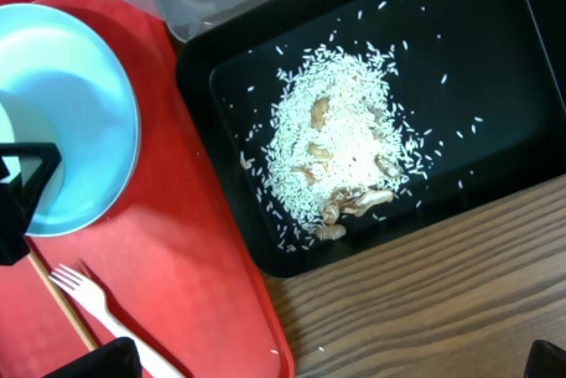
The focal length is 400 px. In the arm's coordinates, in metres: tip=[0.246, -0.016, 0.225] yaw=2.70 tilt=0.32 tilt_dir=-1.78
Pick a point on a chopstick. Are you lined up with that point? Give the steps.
Chopstick: pixel (42, 272)
Spot straight below the gripper: (355, 221)
Error right in the image ≈ -0.282 m
Error up in the image ≈ -0.052 m
Image right, in the arm's axes = (cos(yaw), sin(yaw)) = (cos(2.70), sin(2.70)) = (-0.904, 0.427)
Image up, in the arm's axes = (-sin(yaw), cos(yaw)) = (-0.427, -0.904)
Move = error right × image right + error up × image up = -0.282 × (-0.904, 0.427) + (-0.052) × (-0.427, -0.904) = (0.277, -0.073) m
New position = tip + move = (0.246, -0.016) + (0.277, -0.073) = (0.523, -0.089) m
Length of the move = √(0.277² + (-0.073)²) = 0.286 m
Lined up (within 0.02 m)? 0.286 ≥ 0.02, so no
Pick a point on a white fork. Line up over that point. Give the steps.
White fork: pixel (72, 281)
Spot straight below the gripper: (355, 221)
Error right in the image ≈ -0.252 m
Error up in the image ≈ -0.059 m
Image right, in the arm's axes = (cos(yaw), sin(yaw)) = (cos(2.70), sin(2.70)) = (-0.904, 0.427)
Image up, in the arm's axes = (-sin(yaw), cos(yaw)) = (-0.427, -0.904)
Move = error right × image right + error up × image up = -0.252 × (-0.904, 0.427) + (-0.059) × (-0.427, -0.904) = (0.253, -0.054) m
New position = tip + move = (0.246, -0.016) + (0.253, -0.054) = (0.499, -0.070) m
Length of the move = √(0.253² + (-0.054)²) = 0.259 m
Lined up already (within 0.02 m)? 0.259 ≥ 0.02, so no
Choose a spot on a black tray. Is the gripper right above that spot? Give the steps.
Black tray: pixel (510, 50)
Spot straight below the gripper: (355, 221)
Error right in the image ≈ 0.114 m
Error up in the image ≈ 0.130 m
Image right, in the arm's axes = (cos(yaw), sin(yaw)) = (cos(2.70), sin(2.70)) = (-0.904, 0.427)
Image up, in the arm's axes = (-sin(yaw), cos(yaw)) = (-0.427, -0.904)
Move = error right × image right + error up × image up = 0.114 × (-0.904, 0.427) + 0.130 × (-0.427, -0.904) = (-0.159, -0.069) m
New position = tip + move = (0.246, -0.016) + (-0.159, -0.069) = (0.087, -0.085) m
Length of the move = √((-0.159)² + (-0.069)²) = 0.173 m
Lined up (within 0.02 m)? 0.173 ≥ 0.02, so no
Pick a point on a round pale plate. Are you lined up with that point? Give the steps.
Round pale plate: pixel (22, 48)
Spot straight below the gripper: (355, 221)
Error right in the image ≈ -0.276 m
Error up in the image ≈ 0.139 m
Image right, in the arm's axes = (cos(yaw), sin(yaw)) = (cos(2.70), sin(2.70)) = (-0.904, 0.427)
Image up, in the arm's axes = (-sin(yaw), cos(yaw)) = (-0.427, -0.904)
Move = error right × image right + error up × image up = -0.276 × (-0.904, 0.427) + 0.139 × (-0.427, -0.904) = (0.190, -0.244) m
New position = tip + move = (0.246, -0.016) + (0.190, -0.244) = (0.436, -0.260) m
Length of the move = √(0.190² + (-0.244)²) = 0.309 m
Lined up (within 0.02 m)? 0.309 ≥ 0.02, so no
